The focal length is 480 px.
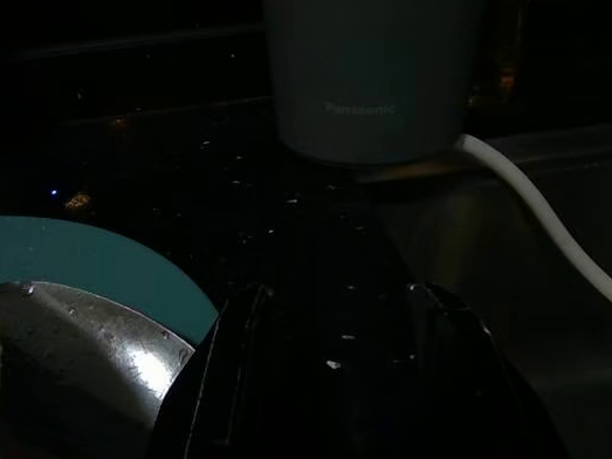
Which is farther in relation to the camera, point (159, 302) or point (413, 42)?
point (413, 42)

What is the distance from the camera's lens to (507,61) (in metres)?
0.32

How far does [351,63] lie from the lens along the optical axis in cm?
23.9

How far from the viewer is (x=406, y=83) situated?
0.24 meters

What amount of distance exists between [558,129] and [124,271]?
1.019 feet

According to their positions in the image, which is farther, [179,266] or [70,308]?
[179,266]

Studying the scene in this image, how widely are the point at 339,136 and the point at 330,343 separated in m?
0.14

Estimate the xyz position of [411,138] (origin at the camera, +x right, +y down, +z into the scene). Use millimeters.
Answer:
(57, -49, 260)

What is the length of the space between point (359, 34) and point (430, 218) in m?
0.13

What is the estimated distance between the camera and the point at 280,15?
24.6 cm

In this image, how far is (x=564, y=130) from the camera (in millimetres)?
334

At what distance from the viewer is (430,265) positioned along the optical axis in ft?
1.06

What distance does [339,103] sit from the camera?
0.25 m

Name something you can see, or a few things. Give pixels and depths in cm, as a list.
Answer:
- teal plate [57,264]: 14.8 cm

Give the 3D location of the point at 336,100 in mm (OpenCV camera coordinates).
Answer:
(16, -68, 251)

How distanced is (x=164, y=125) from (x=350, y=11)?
0.17m

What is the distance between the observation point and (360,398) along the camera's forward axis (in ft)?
0.41

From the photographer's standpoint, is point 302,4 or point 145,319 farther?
point 302,4
